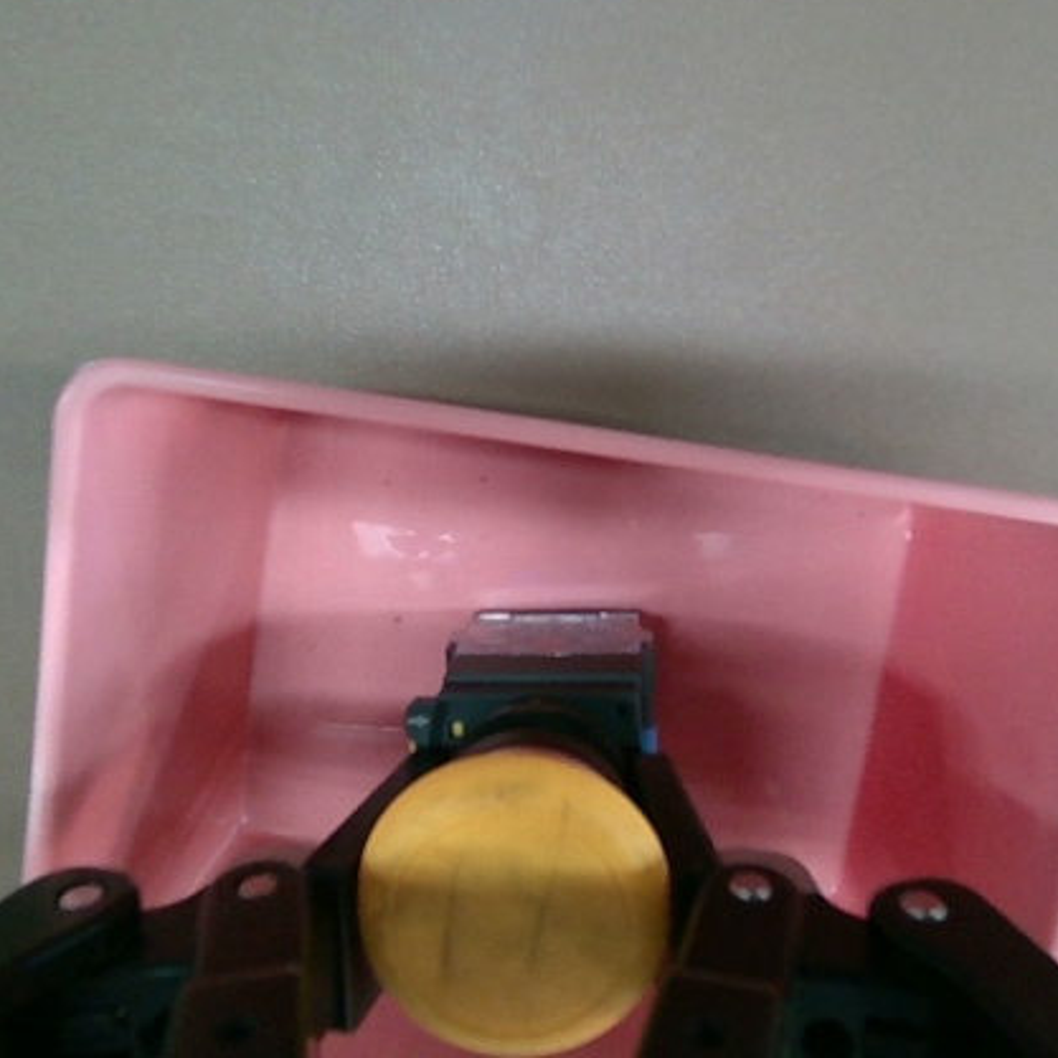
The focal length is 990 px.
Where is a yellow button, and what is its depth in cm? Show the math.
Position in the image: (513, 874)
Edges: (359, 901), (666, 901)
Span in the image = 666 − 359 = 307 px
Real span ≈ 3.7 cm
Distance = focal length × real span / span in the image = 990 × 3.7 / 307 = 11.9 cm
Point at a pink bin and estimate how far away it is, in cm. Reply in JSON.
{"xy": [901, 658], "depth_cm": 19.8}
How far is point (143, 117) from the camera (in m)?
0.183
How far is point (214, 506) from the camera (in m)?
0.162
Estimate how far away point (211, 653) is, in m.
0.172
